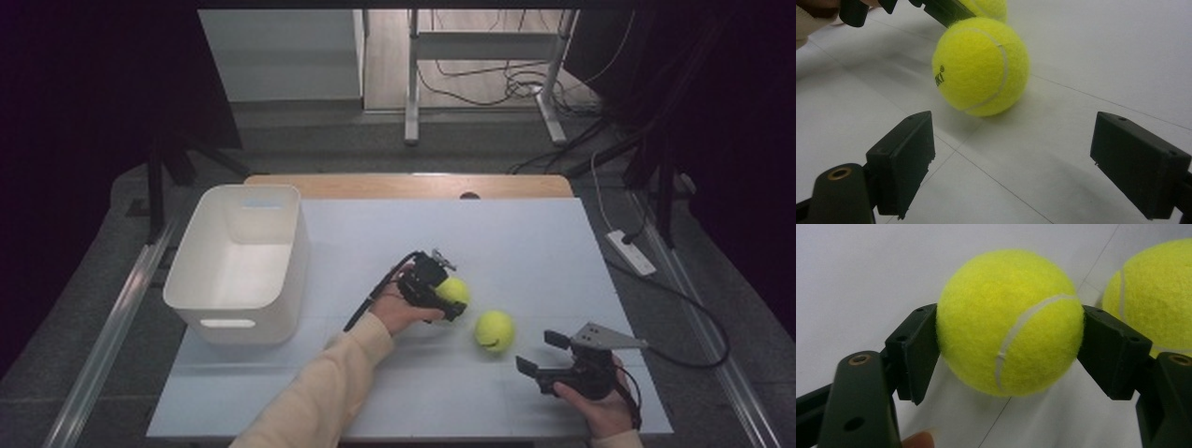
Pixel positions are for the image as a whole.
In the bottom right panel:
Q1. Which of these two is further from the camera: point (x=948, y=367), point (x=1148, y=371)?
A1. point (x=948, y=367)

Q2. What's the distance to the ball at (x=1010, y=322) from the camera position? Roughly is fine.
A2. 0.07 m

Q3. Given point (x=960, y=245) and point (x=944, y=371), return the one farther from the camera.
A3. point (x=960, y=245)

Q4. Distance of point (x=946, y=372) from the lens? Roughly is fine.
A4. 0.12 m

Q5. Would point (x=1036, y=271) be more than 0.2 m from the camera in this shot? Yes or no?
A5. no

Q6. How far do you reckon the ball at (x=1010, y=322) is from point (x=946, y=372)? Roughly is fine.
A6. 0.06 m

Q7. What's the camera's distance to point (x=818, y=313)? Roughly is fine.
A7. 0.12 m

